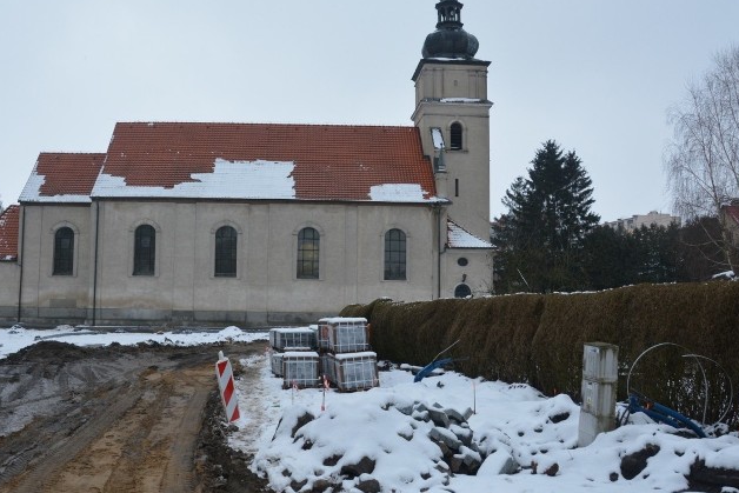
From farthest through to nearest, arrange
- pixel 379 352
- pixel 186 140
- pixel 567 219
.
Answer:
pixel 567 219, pixel 186 140, pixel 379 352

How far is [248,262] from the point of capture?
36.6 meters

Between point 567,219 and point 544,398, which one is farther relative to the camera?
point 567,219

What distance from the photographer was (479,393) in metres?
13.2

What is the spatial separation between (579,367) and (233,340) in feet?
67.2

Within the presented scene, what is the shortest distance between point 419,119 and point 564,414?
109 feet

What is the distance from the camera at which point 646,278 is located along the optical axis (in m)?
56.9

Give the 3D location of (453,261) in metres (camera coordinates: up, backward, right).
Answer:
(-0.74, -37.22, 4.12)

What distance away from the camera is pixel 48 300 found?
3671 cm

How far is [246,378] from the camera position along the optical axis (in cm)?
1825

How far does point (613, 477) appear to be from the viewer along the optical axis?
25.9 feet

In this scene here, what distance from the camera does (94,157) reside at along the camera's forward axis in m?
40.5

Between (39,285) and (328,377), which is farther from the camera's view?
(39,285)

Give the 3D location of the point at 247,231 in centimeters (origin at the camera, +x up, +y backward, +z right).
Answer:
(75, -3682, -597)

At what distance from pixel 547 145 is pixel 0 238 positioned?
3736 centimetres

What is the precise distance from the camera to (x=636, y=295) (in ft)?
32.7

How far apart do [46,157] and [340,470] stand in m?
37.0

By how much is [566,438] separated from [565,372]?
6.18 ft

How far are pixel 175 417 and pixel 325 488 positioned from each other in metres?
5.95

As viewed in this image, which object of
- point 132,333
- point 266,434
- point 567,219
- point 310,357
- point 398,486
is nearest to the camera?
point 398,486

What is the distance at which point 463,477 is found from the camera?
8291mm

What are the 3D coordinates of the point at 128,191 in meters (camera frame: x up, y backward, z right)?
(2.69, -36.37, -11.71)

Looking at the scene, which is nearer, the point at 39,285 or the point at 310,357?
the point at 310,357
